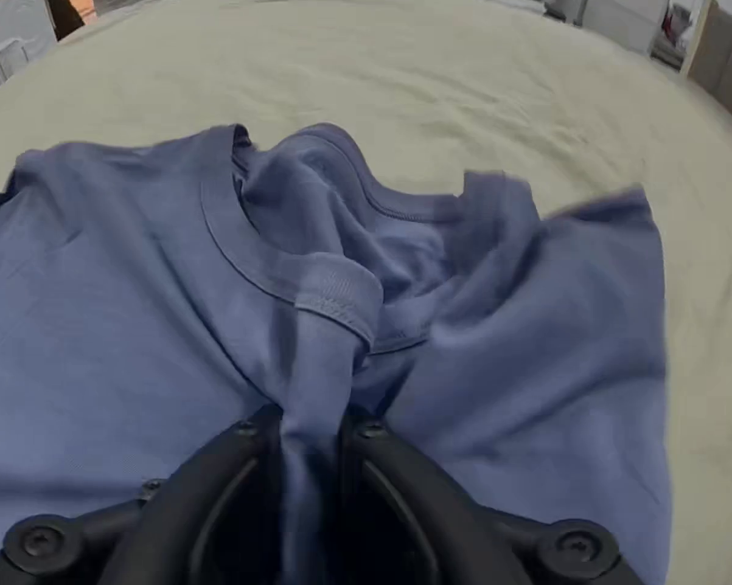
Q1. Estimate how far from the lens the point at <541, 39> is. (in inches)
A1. 17.2

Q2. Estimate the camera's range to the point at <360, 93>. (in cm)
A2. 22.4

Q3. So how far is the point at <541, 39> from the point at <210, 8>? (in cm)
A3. 57.7

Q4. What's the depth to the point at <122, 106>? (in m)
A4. 0.210

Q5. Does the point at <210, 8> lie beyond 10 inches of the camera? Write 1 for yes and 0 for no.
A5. 1

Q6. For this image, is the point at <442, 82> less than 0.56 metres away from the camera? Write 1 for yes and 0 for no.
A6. 1

